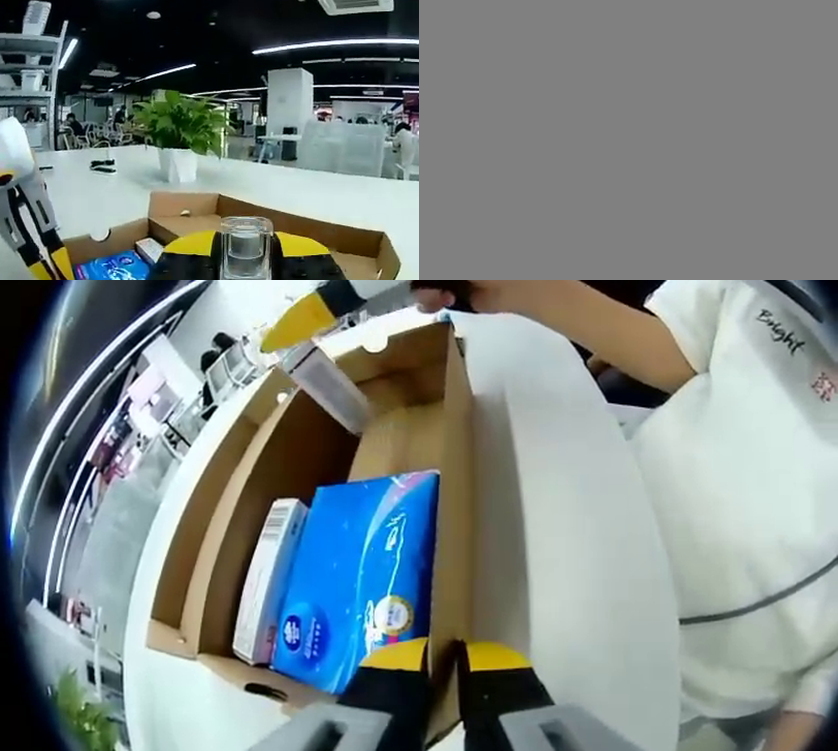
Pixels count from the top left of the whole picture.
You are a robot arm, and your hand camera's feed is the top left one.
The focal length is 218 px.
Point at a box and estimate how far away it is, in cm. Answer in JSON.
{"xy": [344, 245], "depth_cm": 25.3}
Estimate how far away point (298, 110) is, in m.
5.324
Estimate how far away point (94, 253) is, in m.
0.194
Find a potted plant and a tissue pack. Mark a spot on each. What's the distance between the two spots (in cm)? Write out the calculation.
Potted plant: at (174, 126), depth ≈ 70.0 cm
Tissue pack: at (109, 271), depth ≈ 17.8 cm
Gap in the image plane ≈ 19.4 cm
Depth gap = 70.0 - 17.8 = 52.2 cm
Distance = √(gap in the image plane² + depth gap²) = √(19.4² + 52.2²) = 55.7 cm
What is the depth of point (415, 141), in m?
1.806
